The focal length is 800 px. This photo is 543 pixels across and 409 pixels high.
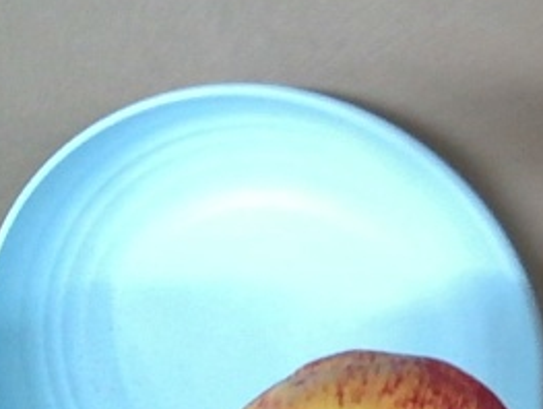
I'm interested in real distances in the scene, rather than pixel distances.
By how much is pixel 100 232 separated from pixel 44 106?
0.051 meters

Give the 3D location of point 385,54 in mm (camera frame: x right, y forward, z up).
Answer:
(39, 271, 51)

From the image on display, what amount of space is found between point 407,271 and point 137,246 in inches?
3.89

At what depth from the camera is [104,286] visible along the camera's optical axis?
1.011 feet

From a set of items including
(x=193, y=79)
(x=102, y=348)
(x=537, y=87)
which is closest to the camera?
(x=537, y=87)

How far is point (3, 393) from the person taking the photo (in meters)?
0.308

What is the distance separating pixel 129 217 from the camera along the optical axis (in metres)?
0.300

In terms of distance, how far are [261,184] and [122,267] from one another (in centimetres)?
6.1

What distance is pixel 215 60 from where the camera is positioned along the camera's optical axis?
28.9 centimetres

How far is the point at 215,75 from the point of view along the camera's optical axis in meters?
0.290

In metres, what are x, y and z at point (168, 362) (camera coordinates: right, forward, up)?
(-0.037, 0.308, -0.059)

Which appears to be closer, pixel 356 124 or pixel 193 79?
pixel 356 124

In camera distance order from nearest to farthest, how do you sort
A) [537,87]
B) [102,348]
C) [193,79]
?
[537,87]
[193,79]
[102,348]

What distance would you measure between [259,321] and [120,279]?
5.3cm

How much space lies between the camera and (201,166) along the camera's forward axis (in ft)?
0.943

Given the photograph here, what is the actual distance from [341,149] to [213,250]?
6.2cm

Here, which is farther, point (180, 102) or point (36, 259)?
point (36, 259)

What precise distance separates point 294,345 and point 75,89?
0.397 feet

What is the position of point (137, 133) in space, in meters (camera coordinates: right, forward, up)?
(-0.044, 0.283, 0.024)

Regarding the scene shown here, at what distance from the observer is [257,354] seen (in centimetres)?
29.8

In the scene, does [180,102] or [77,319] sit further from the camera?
[77,319]

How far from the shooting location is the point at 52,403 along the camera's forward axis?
315 millimetres

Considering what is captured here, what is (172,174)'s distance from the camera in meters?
0.291
